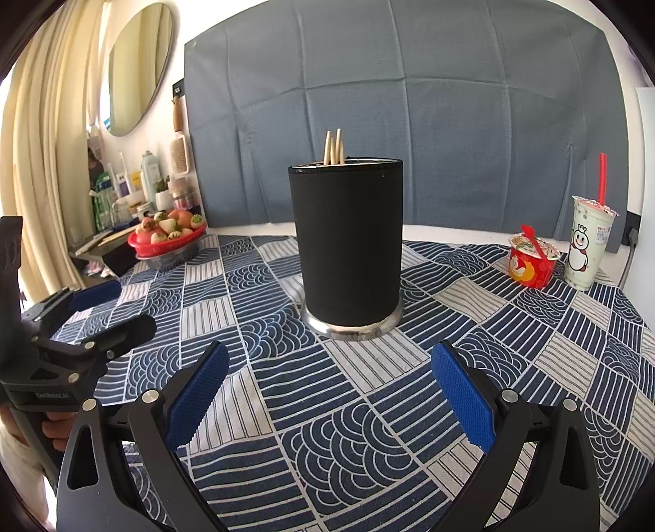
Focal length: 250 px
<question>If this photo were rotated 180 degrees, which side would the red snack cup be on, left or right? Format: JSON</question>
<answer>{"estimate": "left"}</answer>
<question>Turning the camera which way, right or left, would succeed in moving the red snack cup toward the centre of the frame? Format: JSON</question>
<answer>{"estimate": "right"}</answer>
